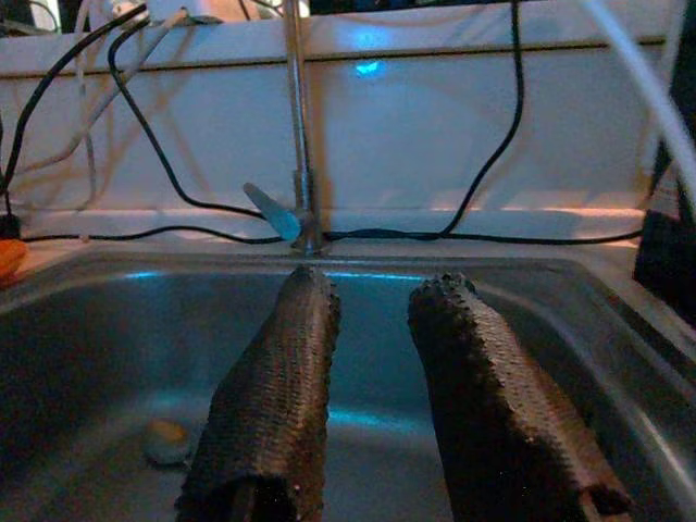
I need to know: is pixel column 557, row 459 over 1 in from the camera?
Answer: yes
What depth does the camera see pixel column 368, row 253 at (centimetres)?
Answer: roughly 43.3 cm
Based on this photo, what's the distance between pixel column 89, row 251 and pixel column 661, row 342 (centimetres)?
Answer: roughly 52.3 cm
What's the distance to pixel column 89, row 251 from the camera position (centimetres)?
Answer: roughly 47.8 cm
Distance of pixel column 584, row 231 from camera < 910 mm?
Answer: yes
